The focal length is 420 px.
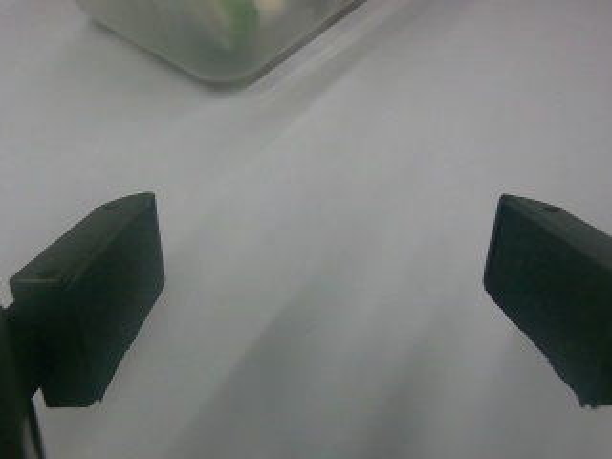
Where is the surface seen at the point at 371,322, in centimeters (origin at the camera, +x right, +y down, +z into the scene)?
(2.1, 2.9, 13.0)

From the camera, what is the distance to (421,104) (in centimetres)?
18.7

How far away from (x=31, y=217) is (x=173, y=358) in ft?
0.28

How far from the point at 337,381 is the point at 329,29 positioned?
18.1cm

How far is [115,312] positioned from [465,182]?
132 mm

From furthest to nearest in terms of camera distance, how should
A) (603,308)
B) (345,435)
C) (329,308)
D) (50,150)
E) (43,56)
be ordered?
(43,56)
(50,150)
(329,308)
(345,435)
(603,308)

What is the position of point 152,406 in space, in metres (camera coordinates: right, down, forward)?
(-0.044, 0.051, 0.117)

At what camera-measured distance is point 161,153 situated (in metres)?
0.17

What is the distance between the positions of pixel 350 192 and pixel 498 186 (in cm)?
5.6

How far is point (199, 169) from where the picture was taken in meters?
0.17

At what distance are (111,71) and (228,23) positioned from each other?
7.9 centimetres

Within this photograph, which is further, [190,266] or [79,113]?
[79,113]

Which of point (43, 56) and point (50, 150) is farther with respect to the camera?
point (43, 56)

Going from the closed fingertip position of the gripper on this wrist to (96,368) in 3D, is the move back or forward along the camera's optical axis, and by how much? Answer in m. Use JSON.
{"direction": "back", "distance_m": 0.041}

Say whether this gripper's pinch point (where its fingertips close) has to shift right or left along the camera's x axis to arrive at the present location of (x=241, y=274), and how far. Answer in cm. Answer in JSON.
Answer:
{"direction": "left", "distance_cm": 3.0}

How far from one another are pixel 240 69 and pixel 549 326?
0.520ft

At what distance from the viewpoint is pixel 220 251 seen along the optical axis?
14.6 cm

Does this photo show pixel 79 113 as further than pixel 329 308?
Yes

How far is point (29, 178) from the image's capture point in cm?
16.8

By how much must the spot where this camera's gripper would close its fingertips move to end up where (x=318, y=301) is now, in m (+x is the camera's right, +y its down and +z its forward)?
(-0.004, 0.017, 0.022)

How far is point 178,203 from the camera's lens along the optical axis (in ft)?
0.52

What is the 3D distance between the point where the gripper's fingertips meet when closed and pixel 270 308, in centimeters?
3.4

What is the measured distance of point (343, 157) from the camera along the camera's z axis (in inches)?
6.68

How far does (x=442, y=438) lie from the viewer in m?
0.11

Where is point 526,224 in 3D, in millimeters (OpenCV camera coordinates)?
(46, -1, 87)

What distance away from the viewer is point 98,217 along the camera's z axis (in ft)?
0.29

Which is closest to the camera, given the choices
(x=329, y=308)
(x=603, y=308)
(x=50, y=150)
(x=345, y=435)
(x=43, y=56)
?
(x=603, y=308)
